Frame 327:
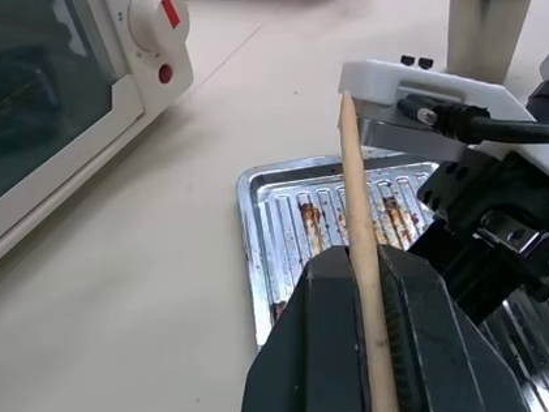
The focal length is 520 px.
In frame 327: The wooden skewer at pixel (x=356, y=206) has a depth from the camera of 4.1 inches.
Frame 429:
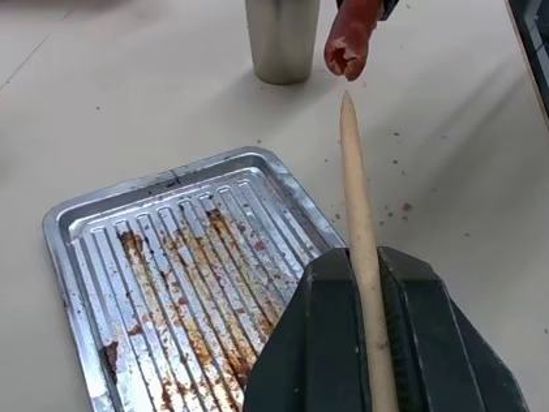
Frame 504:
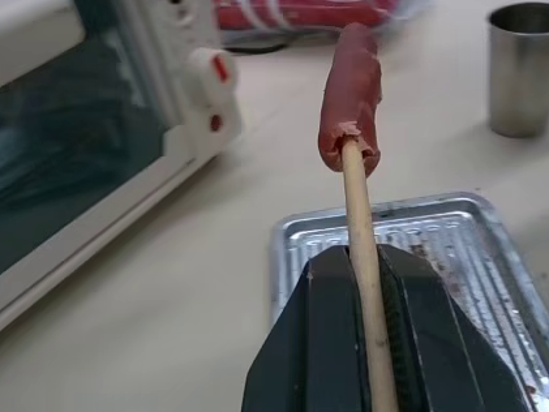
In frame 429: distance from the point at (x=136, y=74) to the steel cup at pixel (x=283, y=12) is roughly 5.1 inches
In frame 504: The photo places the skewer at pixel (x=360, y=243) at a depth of 3.5 inches.
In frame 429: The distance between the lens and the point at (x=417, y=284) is 2.9 inches.
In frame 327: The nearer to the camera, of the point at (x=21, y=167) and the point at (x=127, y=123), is the point at (x=21, y=167).
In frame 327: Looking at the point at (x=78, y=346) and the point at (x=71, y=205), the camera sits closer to the point at (x=78, y=346).
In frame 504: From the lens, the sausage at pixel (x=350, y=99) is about 5.1 inches away.
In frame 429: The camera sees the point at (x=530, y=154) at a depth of 13.3 inches.
